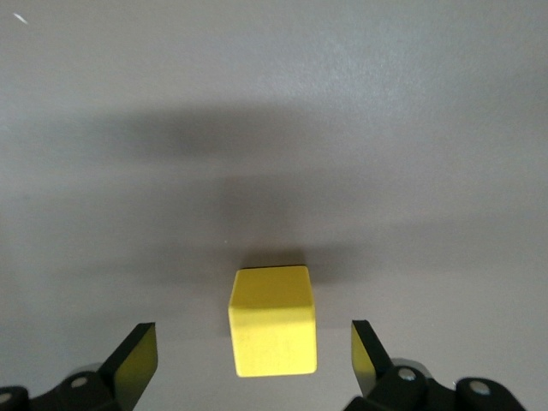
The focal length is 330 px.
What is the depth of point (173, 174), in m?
0.21
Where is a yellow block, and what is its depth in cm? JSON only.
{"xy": [271, 307], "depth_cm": 18.8}
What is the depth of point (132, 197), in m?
0.22
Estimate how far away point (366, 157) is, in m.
0.21
